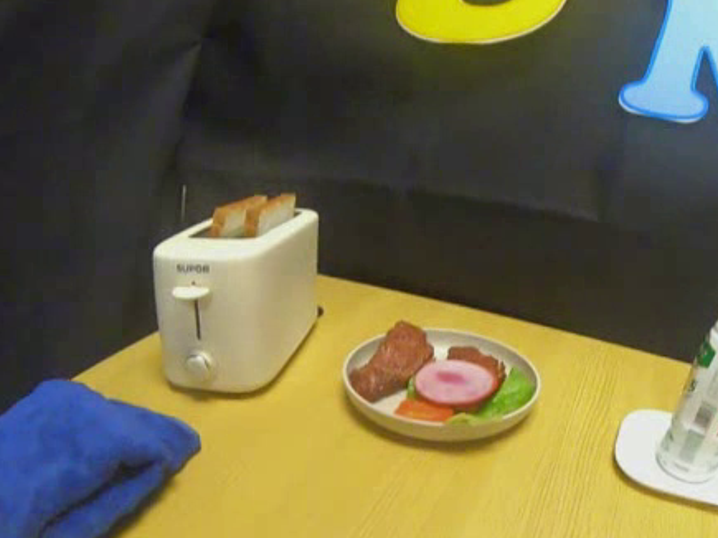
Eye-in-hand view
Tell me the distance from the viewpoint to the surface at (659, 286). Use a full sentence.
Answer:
From the lens, the surface at (659, 286) is about 61cm away.
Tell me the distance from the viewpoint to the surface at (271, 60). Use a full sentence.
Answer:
From the lens, the surface at (271, 60) is about 88cm away.
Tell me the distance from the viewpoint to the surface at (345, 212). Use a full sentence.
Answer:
From the lens, the surface at (345, 212) is about 85cm away.
